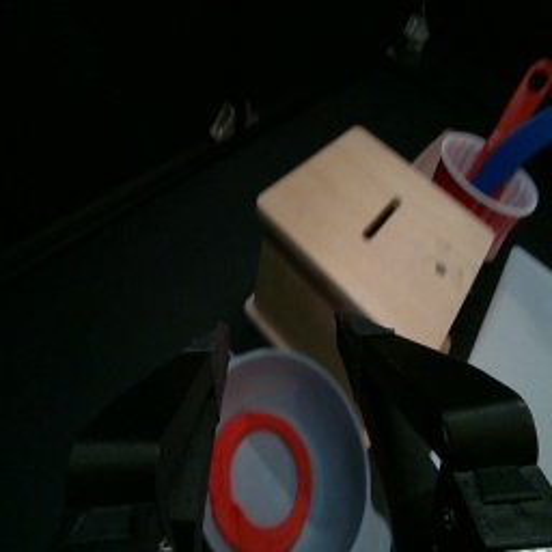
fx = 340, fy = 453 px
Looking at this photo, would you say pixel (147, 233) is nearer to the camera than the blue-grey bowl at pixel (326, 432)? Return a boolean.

False

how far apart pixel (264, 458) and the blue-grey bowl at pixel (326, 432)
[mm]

About 53 mm apart.

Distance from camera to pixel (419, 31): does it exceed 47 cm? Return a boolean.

True

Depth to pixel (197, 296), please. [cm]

36.3 cm from the camera.

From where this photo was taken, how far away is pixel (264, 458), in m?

It's 0.274 m away.

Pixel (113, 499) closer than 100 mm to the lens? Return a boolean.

True

